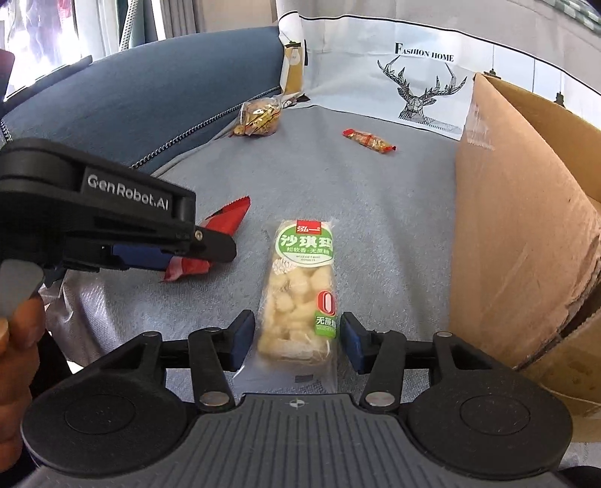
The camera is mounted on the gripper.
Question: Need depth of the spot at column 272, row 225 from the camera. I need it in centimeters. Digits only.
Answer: 23.0

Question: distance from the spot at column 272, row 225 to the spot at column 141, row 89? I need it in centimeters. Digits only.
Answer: 21.1

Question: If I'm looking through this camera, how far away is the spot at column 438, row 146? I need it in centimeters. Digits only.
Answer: 34.9

